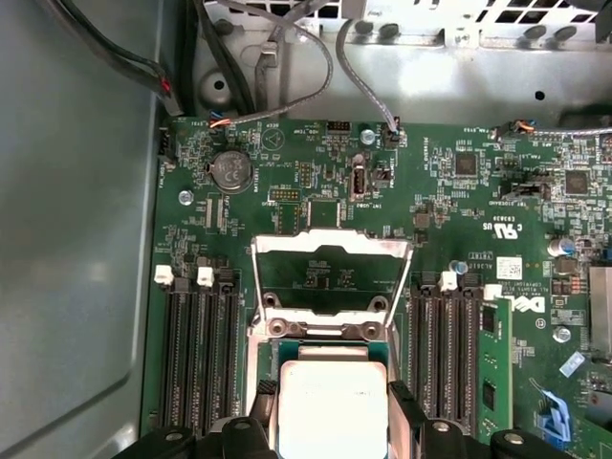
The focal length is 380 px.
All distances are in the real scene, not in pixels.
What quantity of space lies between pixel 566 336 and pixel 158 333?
0.21m

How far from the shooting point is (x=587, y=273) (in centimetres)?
19.3

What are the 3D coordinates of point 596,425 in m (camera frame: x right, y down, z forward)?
(0.123, 0.081, 0.159)

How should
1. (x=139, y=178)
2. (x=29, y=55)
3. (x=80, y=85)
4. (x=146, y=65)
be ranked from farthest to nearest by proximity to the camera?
(x=139, y=178) → (x=146, y=65) → (x=80, y=85) → (x=29, y=55)

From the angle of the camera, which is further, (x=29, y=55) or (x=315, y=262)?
(x=315, y=262)

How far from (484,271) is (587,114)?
114mm

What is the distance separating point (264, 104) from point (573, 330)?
20.5 centimetres

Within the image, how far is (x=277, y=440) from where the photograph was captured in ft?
0.47

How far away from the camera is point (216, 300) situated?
190mm

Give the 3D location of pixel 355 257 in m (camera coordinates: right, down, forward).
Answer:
(0.025, 0.012, 0.195)

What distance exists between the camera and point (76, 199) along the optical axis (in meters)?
0.14

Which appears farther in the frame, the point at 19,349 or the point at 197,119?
the point at 197,119

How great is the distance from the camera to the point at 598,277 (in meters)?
0.19

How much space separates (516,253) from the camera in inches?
7.64

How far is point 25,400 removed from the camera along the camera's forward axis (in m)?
0.12

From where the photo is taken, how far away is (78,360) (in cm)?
14.2

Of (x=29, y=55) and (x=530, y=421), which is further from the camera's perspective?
(x=530, y=421)

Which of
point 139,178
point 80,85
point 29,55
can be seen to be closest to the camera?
point 29,55

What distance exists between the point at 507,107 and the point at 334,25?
0.362 ft

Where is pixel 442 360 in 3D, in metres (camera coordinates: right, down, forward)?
(0.067, 0.062, 0.186)

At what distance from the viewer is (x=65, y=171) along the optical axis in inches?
5.15

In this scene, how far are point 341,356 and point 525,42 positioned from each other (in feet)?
0.69

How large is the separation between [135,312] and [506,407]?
0.576 feet
